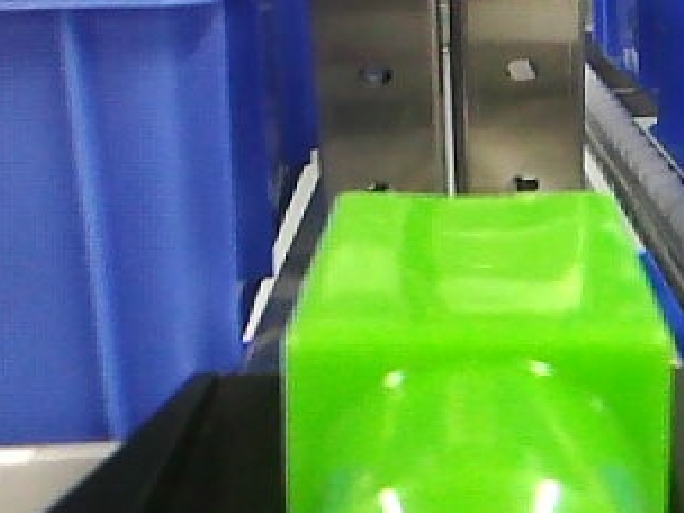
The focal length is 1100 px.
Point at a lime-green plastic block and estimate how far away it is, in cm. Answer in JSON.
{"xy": [478, 345], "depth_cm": 8.8}
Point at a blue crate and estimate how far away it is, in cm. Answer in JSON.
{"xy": [19, 212], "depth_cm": 33.5}
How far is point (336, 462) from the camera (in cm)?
8.4
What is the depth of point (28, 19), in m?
0.318
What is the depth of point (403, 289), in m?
0.095
